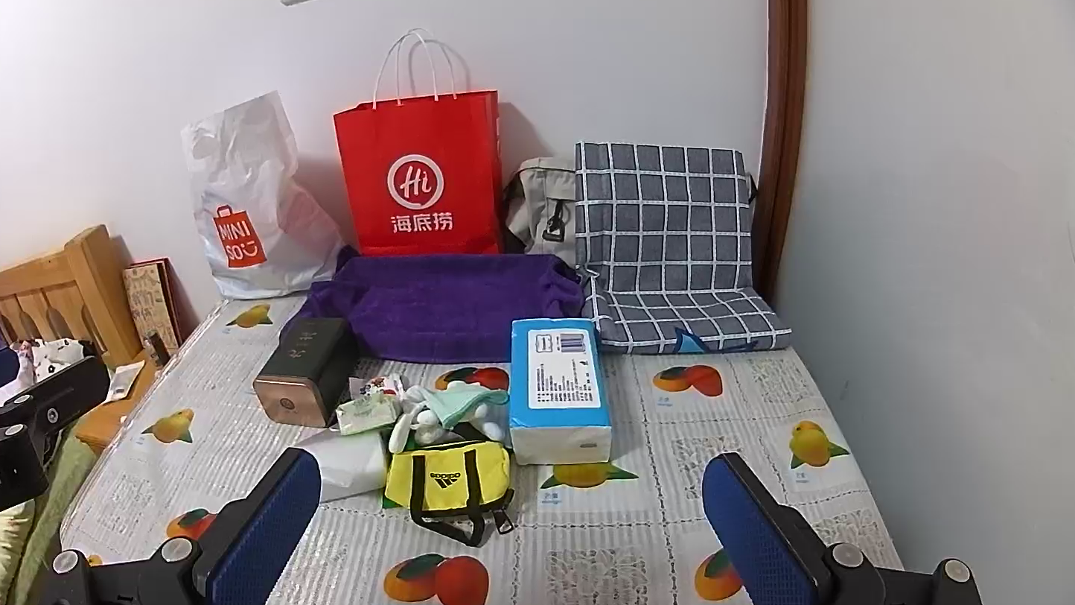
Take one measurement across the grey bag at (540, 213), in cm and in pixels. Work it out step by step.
True span ≈ 14.5 cm
Opposite edges: (540, 157), (540, 253)
Span in pixels = 253 − 157 = 96 px
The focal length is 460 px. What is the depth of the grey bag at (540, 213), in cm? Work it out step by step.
Distance from the camera = focal length × true span / span in pixels = 460 × 14.5 / 96 = 69.5 cm
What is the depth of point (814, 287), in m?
0.640
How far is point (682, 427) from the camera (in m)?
0.441
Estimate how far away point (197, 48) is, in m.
0.598
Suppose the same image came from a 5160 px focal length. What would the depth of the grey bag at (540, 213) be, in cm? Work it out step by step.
Distance from the camera = focal length × true span / span in pixels = 5160 × 14.5 / 96 = 779.4 cm
